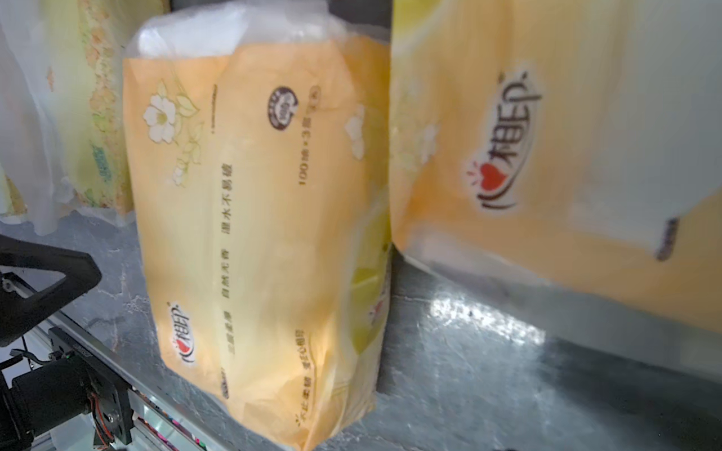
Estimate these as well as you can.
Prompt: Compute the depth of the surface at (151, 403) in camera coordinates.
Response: 30.1 cm

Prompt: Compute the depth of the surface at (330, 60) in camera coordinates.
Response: 9.4 cm

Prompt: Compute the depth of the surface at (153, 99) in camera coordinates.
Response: 12.1 cm

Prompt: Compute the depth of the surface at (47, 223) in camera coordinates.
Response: 20.7 cm

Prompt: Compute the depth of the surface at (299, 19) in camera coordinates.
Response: 10.0 cm

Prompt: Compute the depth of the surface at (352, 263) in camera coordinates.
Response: 10.4 cm

